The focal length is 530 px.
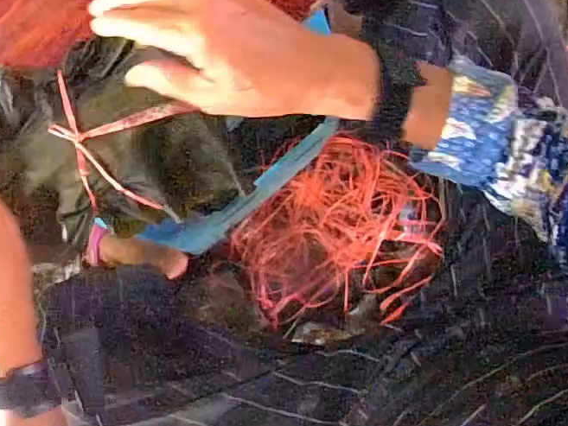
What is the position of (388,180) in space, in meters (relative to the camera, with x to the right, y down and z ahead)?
(0.165, -0.048, 0.823)

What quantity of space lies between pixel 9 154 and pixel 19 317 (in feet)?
0.474

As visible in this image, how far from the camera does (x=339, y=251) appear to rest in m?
0.815

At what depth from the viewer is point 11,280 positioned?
32.5 centimetres

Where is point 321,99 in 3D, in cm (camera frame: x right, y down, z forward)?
(2.3, -6.3, 30.0)

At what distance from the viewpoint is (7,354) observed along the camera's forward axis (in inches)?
12.38

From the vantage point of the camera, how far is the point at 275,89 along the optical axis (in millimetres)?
292

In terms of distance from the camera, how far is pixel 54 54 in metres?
0.399

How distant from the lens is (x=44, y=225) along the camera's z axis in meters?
0.388

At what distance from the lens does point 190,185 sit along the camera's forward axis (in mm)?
411

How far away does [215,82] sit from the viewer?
298mm

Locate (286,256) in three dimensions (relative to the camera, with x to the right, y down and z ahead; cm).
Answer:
(0.5, 6.7, 83.0)

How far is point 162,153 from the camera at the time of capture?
15.27 inches
